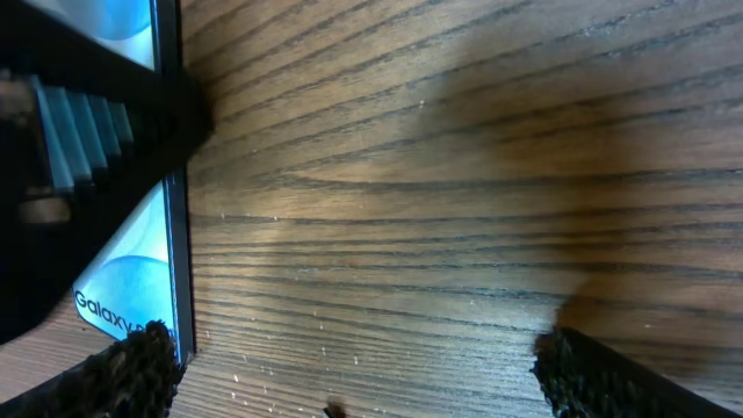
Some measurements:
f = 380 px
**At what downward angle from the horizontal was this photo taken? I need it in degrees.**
61

